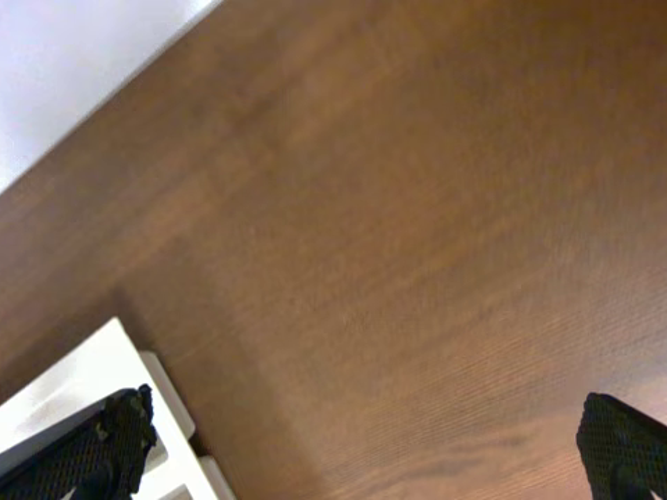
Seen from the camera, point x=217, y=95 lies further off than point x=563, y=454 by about 9cm.
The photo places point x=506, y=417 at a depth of 31cm.
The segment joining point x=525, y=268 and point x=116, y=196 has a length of 36cm.
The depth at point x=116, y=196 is 42cm.
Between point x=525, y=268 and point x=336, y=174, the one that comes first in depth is point x=525, y=268.
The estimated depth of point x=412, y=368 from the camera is 33cm.
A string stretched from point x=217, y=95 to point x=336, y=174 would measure 13cm.
